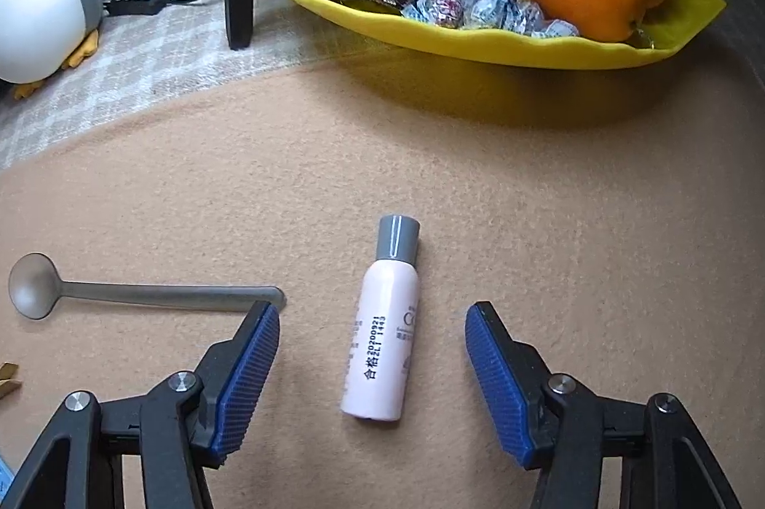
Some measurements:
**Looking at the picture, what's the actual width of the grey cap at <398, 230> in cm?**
Approx. 1.4cm

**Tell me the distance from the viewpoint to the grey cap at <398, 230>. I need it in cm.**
Approx. 13.7cm

